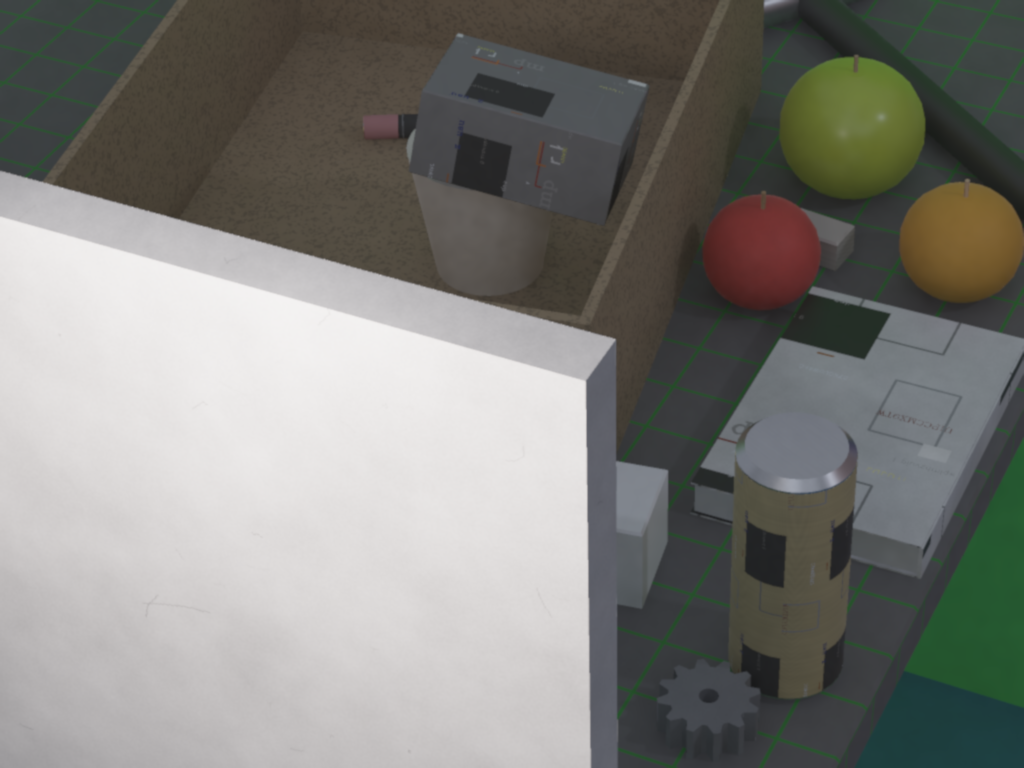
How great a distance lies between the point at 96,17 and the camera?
1701mm

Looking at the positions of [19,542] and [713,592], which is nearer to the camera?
[19,542]

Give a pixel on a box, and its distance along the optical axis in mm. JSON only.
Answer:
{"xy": [528, 128], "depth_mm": 1345}

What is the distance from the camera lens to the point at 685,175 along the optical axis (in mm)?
1416

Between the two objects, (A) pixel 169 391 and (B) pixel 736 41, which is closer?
(A) pixel 169 391

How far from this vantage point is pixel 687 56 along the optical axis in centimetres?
160.5

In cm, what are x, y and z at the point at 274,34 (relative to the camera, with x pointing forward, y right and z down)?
(162.6, -14.6, -21.5)

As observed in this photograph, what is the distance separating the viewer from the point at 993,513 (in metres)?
2.078

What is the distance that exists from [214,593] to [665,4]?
2.696 ft

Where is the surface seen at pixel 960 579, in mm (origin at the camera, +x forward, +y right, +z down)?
(2135, 362, 158)

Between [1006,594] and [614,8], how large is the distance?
0.736 metres

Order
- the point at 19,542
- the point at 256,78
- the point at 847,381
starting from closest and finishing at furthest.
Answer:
the point at 19,542 < the point at 847,381 < the point at 256,78

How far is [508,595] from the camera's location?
0.780 m

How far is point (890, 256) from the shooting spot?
1.477m

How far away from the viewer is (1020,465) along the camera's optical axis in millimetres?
2037

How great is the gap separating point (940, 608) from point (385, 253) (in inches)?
32.95

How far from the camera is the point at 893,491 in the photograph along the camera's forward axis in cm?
129.3

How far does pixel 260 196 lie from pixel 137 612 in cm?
69.2
